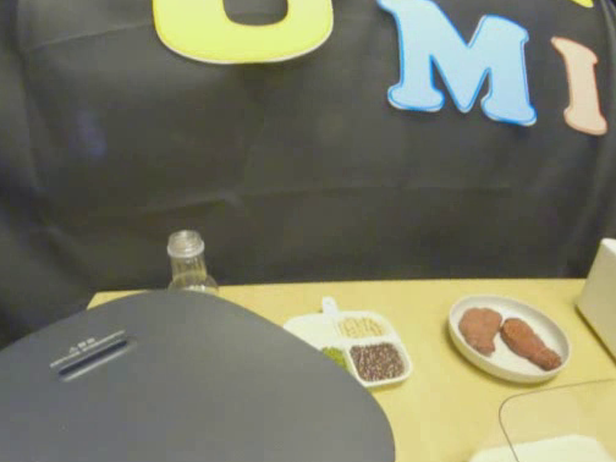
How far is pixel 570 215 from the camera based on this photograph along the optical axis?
2.740 feet

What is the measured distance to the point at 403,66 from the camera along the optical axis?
659 millimetres

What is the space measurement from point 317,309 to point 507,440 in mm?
405

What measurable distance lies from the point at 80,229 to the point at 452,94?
29.71 inches

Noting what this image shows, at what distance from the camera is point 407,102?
68.6 cm

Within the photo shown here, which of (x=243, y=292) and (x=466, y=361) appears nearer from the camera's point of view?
(x=466, y=361)

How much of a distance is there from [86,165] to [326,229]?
46.1cm

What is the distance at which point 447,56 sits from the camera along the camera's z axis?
25.94 inches

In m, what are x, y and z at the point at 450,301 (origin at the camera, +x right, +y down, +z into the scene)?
(0.276, 0.138, 0.704)

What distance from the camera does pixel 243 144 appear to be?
0.661 meters

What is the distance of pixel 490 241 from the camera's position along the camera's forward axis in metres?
0.829

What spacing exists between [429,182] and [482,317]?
30.8cm

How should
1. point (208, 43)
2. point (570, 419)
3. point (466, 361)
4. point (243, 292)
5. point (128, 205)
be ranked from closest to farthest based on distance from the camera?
1. point (570, 419)
2. point (466, 361)
3. point (208, 43)
4. point (128, 205)
5. point (243, 292)

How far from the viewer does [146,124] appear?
60.3 cm

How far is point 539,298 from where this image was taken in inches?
28.36

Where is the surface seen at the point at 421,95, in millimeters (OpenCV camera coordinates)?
(217, -298, 684)

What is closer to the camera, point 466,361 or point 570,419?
point 570,419

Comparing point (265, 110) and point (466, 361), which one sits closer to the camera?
point (466, 361)

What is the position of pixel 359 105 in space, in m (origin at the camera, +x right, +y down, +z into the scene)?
(0.099, -0.261, 0.677)

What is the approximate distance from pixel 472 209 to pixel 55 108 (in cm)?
82.2

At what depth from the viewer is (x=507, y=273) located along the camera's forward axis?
0.878 meters

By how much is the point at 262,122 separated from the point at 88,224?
14.55 inches

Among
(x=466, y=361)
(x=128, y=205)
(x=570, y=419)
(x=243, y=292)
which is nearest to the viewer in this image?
(x=570, y=419)
